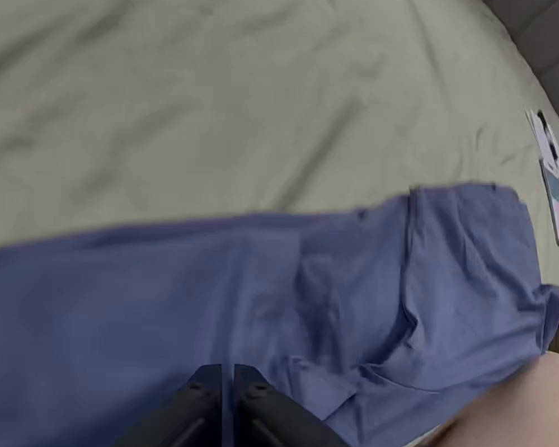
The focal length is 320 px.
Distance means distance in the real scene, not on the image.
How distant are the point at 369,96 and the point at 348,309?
0.185m

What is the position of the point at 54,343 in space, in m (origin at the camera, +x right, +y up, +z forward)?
(-0.098, -0.054, 0.110)

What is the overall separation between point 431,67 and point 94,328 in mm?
429

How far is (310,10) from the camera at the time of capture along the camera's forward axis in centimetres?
27.9

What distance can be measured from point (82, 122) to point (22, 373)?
0.455 feet

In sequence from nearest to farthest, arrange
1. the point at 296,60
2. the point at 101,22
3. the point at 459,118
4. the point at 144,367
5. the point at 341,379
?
1. the point at 144,367
2. the point at 341,379
3. the point at 101,22
4. the point at 296,60
5. the point at 459,118

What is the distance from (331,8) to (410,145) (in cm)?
17.8

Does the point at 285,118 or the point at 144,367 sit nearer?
the point at 144,367

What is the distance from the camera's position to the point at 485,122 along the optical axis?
0.368m

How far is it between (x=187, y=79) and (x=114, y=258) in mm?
128

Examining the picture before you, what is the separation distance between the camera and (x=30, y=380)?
0.314 feet

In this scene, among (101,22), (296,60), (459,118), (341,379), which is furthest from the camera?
(459,118)

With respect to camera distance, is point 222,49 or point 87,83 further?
point 222,49

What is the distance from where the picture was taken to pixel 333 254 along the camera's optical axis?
0.625 ft

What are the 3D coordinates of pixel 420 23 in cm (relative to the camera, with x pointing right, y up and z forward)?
(22.2, 29.7, 39.2)

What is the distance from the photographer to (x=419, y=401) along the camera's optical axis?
188mm

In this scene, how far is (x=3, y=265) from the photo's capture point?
0.111 m

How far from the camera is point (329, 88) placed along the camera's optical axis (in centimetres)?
24.4

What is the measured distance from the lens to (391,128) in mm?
260

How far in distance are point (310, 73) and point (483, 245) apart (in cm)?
20.8

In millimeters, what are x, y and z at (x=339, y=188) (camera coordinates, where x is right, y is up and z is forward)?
(41, 24, 213)

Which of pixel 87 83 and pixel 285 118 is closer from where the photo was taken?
pixel 87 83

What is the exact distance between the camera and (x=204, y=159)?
0.178 m
